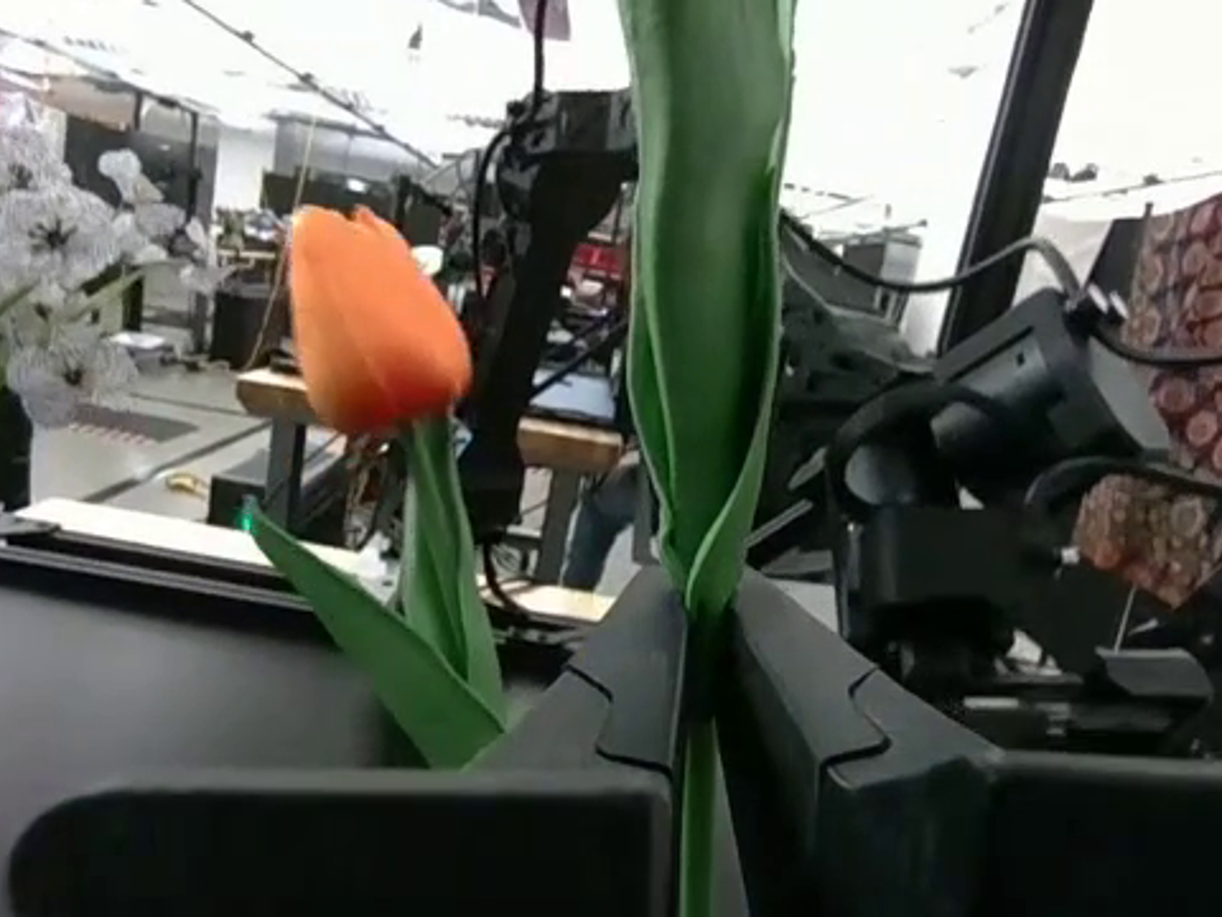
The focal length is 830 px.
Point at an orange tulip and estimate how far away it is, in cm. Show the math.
Location: (383, 352)
Opposite edges: (292, 329), (442, 299)
Span in the image = √((442 − 292)² + (329 − 299)²) = 153 px
Real span ≈ 3.3 cm
Distance = focal length × real span / span in the image = 830 × 3.3 / 153 = 17.9 cm
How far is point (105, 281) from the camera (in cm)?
26.6
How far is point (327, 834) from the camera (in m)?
0.04
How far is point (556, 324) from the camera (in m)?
0.58
